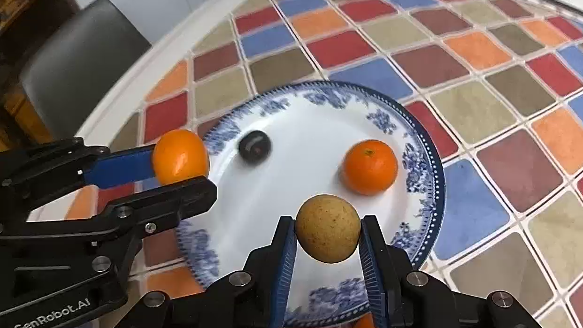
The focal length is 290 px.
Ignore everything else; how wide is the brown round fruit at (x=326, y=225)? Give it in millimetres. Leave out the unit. 26
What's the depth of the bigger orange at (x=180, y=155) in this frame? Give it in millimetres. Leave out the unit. 122
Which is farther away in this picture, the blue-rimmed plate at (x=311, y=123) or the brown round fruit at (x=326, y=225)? blue-rimmed plate
